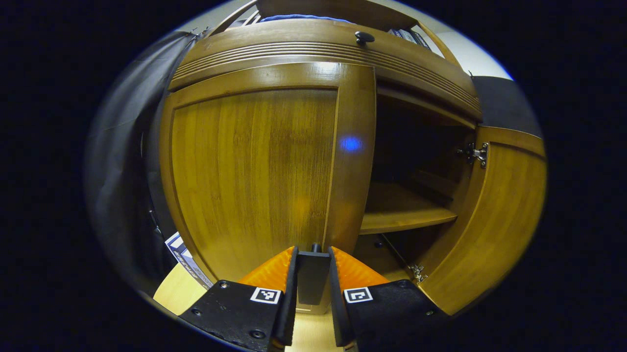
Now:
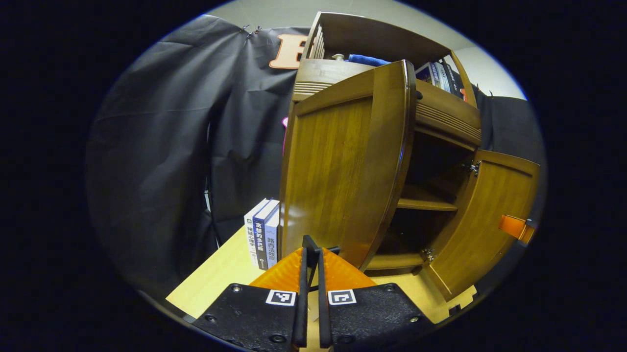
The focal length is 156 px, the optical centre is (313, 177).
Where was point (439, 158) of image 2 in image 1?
[421, 144]
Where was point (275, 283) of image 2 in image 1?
on the gripper
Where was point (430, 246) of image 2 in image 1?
[418, 263]
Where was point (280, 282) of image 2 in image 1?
on the gripper
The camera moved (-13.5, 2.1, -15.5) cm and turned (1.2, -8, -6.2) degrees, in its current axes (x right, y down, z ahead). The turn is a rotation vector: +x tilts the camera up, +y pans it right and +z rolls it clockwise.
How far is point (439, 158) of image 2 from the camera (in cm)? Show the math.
In image 1: (421, 144)
Lens distortion: too large to triangulate
Depth ≈ 46.3 cm
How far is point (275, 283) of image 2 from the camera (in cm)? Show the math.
In image 1: it moves with the camera, so can't triangulate
Depth ≈ 7.7 cm
